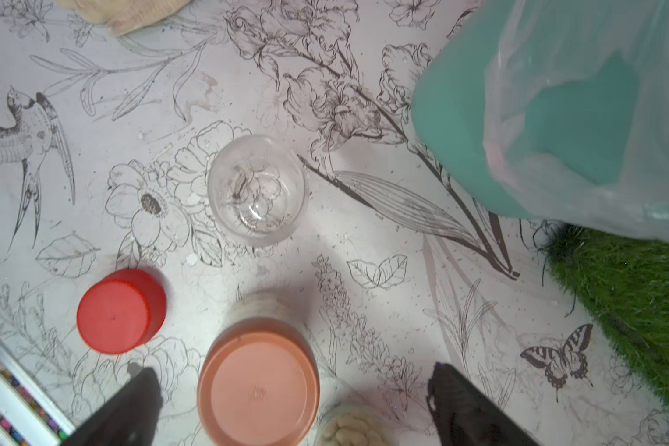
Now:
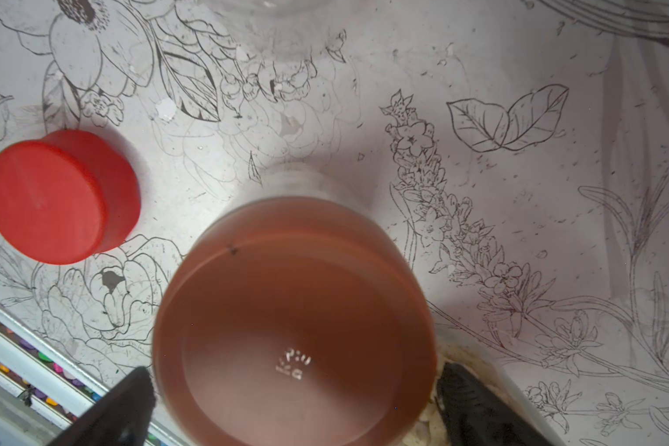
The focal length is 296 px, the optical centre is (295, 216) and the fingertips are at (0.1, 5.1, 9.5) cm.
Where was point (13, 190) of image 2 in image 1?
[96, 306]
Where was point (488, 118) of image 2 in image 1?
[369, 270]
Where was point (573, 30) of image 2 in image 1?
[403, 230]
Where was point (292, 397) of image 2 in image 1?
[258, 414]
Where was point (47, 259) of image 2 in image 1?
[106, 350]
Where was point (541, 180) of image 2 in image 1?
[402, 305]
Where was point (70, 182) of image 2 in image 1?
[133, 303]
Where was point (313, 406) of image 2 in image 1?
[267, 418]
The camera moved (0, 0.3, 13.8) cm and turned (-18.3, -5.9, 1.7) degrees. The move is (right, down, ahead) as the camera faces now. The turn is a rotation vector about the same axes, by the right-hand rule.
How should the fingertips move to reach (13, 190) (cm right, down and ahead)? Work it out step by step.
Match in image 1: (96, 306)
Lens distortion: small
Without the rotation = (96, 306) rotated by (18.3, 5.9, -1.7) degrees = (146, 211)
Shift in x = 146 - 13 = 133 px
Pixels from centre = 146 - 295 = -149 px
Depth = (focal length * move right - pixels from centre * move ahead) / shift = (296 * 0 - (-149) * 13.8) / 133 = (0 - (-2056.2)) / 133 = 2056.2 / 133 = 15.5 cm
Right of the camera ≈ -14.8 cm
Down from the camera ≈ -1.2 cm
Offset = (right, down, depth) - fingertips = (-14.8, -1.2, 15.5) - (0.1, 5.1, 9.5) = (-14.9, -6.3, 6.0) cm
Between the fingers? no
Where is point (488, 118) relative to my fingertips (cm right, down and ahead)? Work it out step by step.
Match in image 1: (369, 270)
Lens distortion: small
Without the rotation = (369, 270) rotated by (18.3, 5.9, -1.7) degrees = (402, 172)
Shift in x = 402 - 488 = -86 px
Pixels from centre = 402 - 295 = 107 px
Depth = (focal length * move right - pixels from centre * move ahead) / shift = (296 * 0 - 107 * 13.8) / (-86) = (0 - 1476.6) / (-86) = -1476.6 / (-86) = 17.2 cm
Right of the camera ≈ 11.2 cm
Down from the camera ≈ -5.3 cm
Offset = (right, down, depth) - fingertips = (11.2, -5.3, 17.2) - (0.1, 5.1, 9.5) = (11.1, -10.4, 7.7) cm
Between the fingers? no
